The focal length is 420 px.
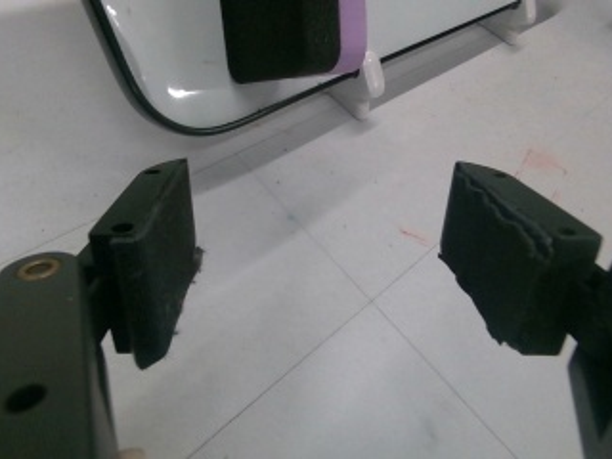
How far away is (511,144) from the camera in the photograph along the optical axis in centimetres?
25.1

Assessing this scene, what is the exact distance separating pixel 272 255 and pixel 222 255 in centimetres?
2.0

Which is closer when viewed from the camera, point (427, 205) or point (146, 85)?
point (146, 85)

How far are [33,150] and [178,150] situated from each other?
0.061 metres

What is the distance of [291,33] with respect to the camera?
138 millimetres

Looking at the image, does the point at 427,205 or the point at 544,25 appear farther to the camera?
the point at 544,25

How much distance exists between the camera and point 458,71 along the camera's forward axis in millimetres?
280

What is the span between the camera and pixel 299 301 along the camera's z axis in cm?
16.5

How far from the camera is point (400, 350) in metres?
0.163

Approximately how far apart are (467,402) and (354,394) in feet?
0.147

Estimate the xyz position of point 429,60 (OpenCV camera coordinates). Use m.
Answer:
(0.082, -0.113, 0.280)

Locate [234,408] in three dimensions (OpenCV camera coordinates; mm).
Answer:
(-24, 60, 138)

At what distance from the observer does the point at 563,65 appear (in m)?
0.318

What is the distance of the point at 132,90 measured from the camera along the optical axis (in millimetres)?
144

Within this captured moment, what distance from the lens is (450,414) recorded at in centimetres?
15.4

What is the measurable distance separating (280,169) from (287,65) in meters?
0.060

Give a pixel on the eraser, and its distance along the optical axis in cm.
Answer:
(284, 35), 14.1 cm

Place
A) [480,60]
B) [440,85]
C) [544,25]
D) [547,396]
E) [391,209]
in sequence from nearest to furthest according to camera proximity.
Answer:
[547,396]
[391,209]
[440,85]
[480,60]
[544,25]
